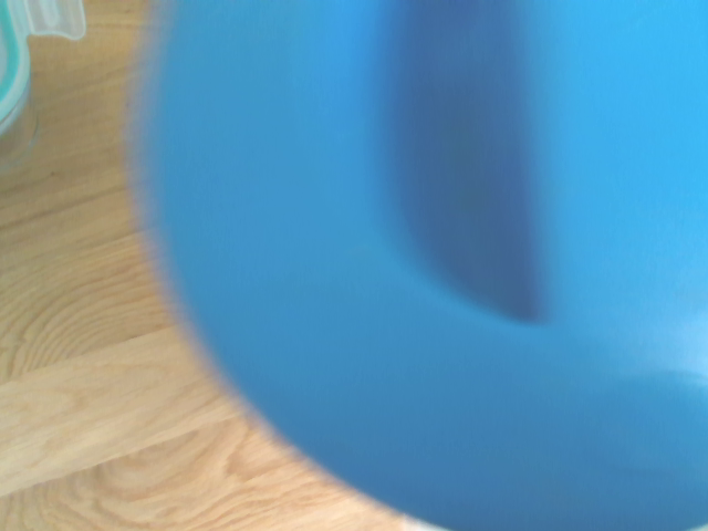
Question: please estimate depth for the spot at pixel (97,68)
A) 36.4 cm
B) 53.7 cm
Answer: A)

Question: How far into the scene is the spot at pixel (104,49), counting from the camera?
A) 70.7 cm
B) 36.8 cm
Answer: B)

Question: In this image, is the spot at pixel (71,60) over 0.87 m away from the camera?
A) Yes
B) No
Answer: B)

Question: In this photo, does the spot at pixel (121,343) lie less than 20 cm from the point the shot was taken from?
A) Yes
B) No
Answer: B)

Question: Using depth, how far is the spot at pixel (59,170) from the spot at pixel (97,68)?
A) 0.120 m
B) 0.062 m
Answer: B)

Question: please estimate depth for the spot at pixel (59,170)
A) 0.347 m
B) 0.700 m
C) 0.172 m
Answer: A)

